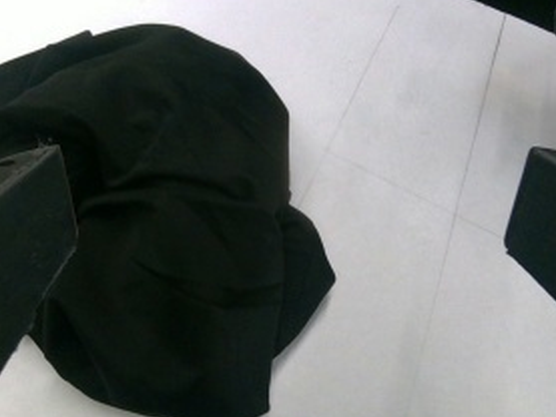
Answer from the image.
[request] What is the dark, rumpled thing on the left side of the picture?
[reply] A piece of black fabric
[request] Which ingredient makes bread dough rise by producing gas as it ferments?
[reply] Yeast
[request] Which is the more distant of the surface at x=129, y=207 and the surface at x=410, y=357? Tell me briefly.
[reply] Farther: the surface at x=410, y=357
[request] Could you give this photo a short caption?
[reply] Dark item on a pale surface
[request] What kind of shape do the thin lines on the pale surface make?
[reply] They are straight lines that cross to form a grid.
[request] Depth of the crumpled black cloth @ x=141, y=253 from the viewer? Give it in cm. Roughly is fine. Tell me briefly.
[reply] It's about 17 cm away.
